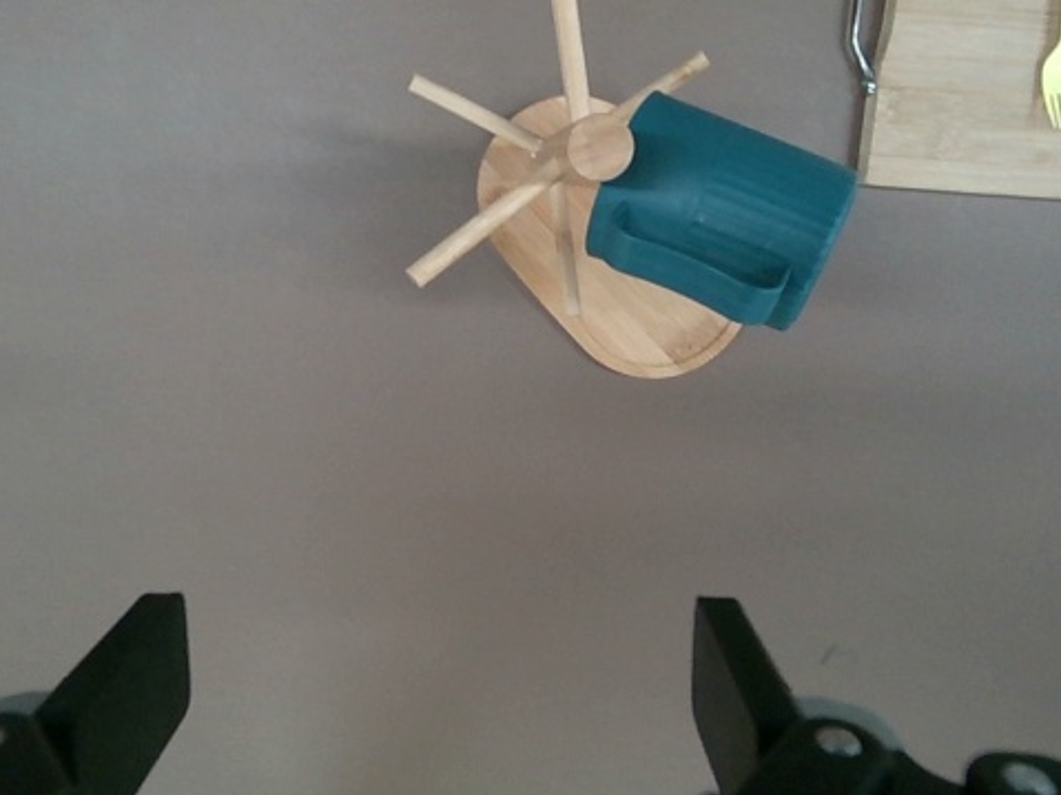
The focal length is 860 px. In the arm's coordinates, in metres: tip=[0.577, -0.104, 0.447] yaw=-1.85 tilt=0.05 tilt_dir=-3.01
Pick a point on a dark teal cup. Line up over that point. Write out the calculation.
Dark teal cup: pixel (720, 213)
Where the gripper would land: (469, 329)
Error right in the picture ≈ 0.106 m
Error up in the picture ≈ 0.080 m
Picture right, in the arm's axes = (cos(yaw), sin(yaw)) = (cos(-1.85), sin(-1.85)) = (-0.276, -0.961)
Picture up, in the arm's axes = (-sin(yaw), cos(yaw)) = (0.961, -0.276)
Move = error right * picture right + error up * picture up = 0.106 * (-0.276, -0.961) + 0.080 * (0.961, -0.276) = (0.048, -0.124) m
Target = tip + move = (0.577, -0.104) + (0.048, -0.124) = (0.625, -0.228) m
Distance to move = sqrt(0.048^2 + (-0.124)^2) = 0.133 m
Lined up to begin with (within 0.02 m)? 0.133 >= 0.02, so no
